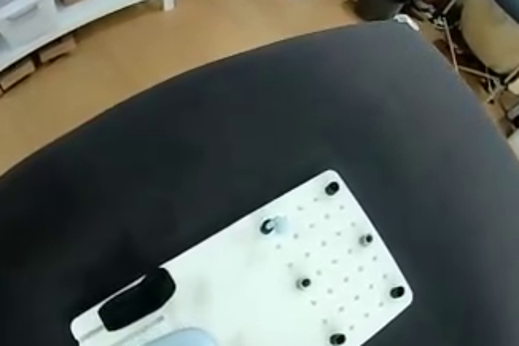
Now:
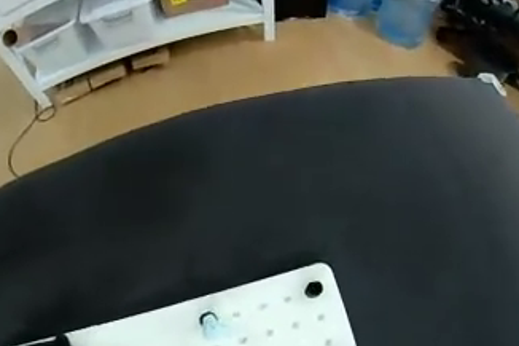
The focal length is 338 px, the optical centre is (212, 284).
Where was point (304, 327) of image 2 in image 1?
[333, 217]
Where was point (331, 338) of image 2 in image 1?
[354, 221]
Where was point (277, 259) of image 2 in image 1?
[292, 175]
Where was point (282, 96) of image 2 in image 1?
[255, 53]
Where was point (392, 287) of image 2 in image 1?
[379, 180]
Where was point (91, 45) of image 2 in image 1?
out of view
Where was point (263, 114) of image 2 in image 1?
[245, 69]
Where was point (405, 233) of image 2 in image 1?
[375, 142]
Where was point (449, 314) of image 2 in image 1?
[421, 193]
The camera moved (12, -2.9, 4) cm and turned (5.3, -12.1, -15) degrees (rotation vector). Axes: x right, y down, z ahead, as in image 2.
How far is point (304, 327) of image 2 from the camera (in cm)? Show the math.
In image 1: (333, 217)
Lens distortion: too large to triangulate
Depth ~ 23.7 cm
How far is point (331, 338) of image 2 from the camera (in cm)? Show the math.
In image 1: (354, 221)
Lens distortion: too large to triangulate
Depth ~ 23.2 cm
